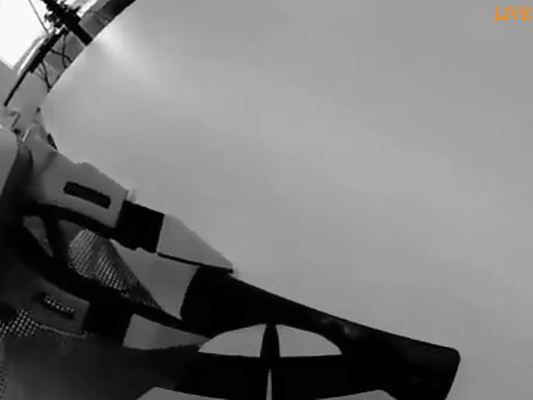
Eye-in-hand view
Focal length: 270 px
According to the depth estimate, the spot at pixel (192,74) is 10.2in from the camera.
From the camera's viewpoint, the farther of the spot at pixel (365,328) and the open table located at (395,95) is the open table located at (395,95).
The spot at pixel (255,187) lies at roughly 6.9in from the camera.
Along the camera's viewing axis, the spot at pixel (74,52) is 55.9in out.
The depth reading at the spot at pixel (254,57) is 9.2in.
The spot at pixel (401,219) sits 5.3in from the camera.
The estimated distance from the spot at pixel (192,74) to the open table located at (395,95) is 7.9in.
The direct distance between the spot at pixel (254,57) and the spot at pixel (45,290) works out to 9.7in.
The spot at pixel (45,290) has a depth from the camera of 3.9in.
